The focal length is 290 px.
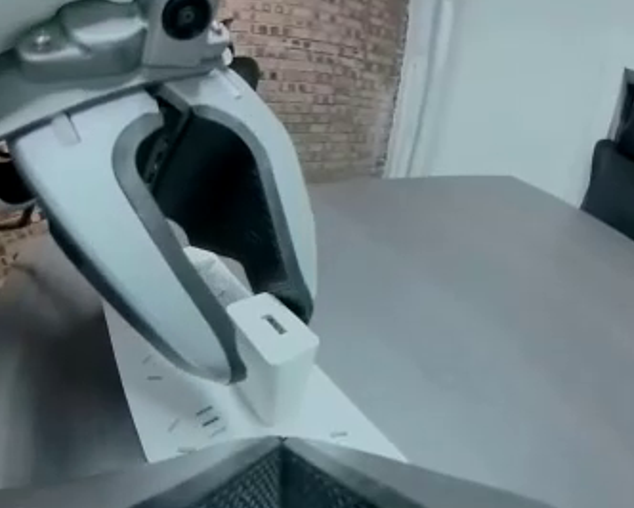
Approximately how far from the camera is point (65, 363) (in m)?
0.129

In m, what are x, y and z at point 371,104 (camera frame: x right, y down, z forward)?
(0.369, -0.991, 1.848)

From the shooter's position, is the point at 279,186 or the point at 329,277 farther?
the point at 329,277

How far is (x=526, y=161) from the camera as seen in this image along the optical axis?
1.305 meters

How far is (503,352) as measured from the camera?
0.607ft

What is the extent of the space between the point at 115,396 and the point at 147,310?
0.087 metres

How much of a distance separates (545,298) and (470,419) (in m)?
0.191

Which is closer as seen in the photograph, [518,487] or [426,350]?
[518,487]

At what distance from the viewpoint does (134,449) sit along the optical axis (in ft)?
0.321

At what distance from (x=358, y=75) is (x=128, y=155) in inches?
77.07

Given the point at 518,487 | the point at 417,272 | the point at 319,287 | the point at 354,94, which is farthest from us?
the point at 354,94

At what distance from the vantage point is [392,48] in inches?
68.10

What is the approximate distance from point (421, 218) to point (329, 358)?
0.276 meters

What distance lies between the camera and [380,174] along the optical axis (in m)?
2.204

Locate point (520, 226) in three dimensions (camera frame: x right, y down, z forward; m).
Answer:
(0.328, -0.053, 0.428)

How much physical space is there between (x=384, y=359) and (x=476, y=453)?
0.075m

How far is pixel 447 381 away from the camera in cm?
16.0

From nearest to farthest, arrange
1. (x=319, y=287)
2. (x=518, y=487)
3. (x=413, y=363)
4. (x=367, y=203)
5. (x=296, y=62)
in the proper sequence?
(x=518, y=487)
(x=413, y=363)
(x=319, y=287)
(x=367, y=203)
(x=296, y=62)

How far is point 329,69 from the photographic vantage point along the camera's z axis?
1.570 meters

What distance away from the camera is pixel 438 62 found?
139.0 cm

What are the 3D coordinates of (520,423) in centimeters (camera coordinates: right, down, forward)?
(12.3, 9.3, 13.5)

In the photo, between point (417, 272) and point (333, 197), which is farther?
point (333, 197)

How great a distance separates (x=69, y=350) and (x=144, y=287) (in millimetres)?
128
